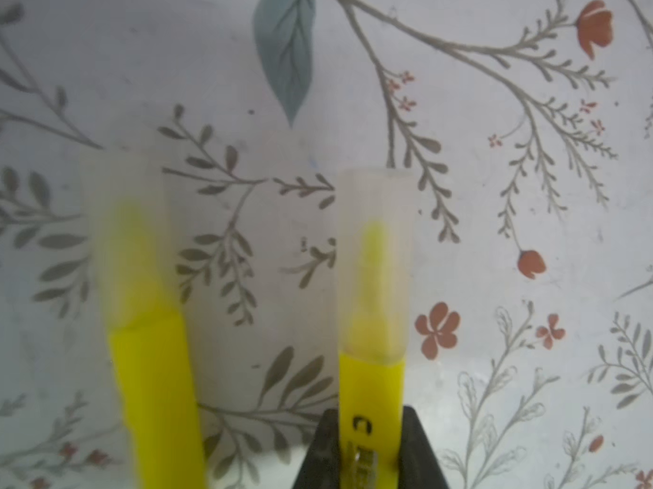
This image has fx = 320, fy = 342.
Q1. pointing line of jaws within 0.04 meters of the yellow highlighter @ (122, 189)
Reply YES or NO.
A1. NO.

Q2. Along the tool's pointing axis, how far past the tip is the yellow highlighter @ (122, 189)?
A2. 1.4 centimeters.

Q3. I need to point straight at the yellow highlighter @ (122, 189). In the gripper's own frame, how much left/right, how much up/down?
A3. 5.9 centimeters to the left, 6.4 centimeters up.

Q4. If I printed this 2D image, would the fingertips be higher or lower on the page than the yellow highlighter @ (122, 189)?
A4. Lower.

